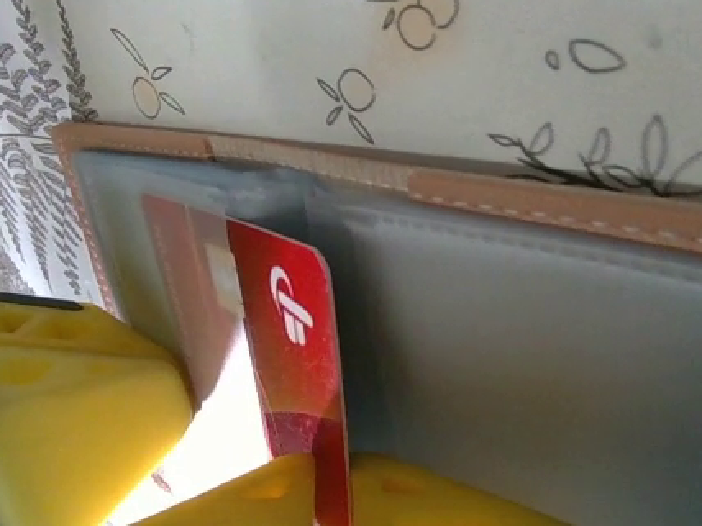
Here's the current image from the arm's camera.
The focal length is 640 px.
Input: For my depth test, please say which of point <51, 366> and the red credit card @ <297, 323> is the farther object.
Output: Point <51, 366>
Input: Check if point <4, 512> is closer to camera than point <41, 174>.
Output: Yes
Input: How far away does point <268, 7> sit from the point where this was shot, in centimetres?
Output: 8.5cm
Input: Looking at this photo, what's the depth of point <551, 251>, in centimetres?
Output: 6.8cm
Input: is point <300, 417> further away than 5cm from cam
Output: Yes
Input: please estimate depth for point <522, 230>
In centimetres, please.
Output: 7.0cm
